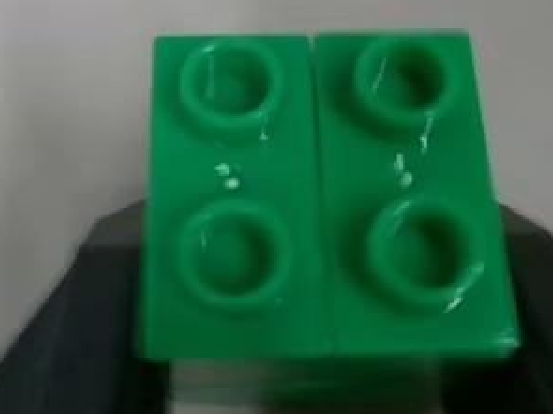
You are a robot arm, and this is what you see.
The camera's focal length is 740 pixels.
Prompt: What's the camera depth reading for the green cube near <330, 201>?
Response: 7.1 centimetres

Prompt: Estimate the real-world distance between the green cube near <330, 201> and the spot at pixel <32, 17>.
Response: 7.4 centimetres

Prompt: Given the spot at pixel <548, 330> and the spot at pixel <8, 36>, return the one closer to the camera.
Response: the spot at pixel <548, 330>

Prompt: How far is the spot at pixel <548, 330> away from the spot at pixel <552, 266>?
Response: 0.9 centimetres

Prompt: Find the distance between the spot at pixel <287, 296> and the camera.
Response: 6.7 centimetres

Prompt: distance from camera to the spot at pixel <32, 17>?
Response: 12.0 centimetres

